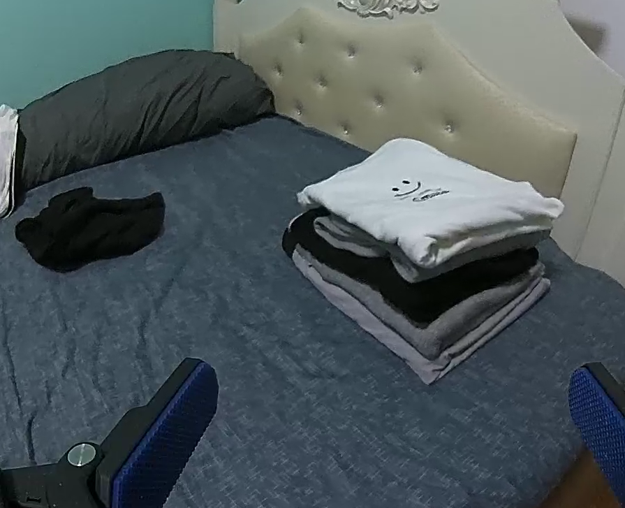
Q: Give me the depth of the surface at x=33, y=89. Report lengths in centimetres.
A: 106.3 centimetres
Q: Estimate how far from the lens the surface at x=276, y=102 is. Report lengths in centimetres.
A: 120.5 centimetres
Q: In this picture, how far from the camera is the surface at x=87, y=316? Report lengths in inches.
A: 24.2 inches
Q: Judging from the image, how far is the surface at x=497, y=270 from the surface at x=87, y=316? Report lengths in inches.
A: 23.8 inches
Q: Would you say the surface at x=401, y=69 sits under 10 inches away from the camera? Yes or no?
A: no
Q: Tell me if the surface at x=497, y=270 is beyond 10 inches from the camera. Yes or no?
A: yes
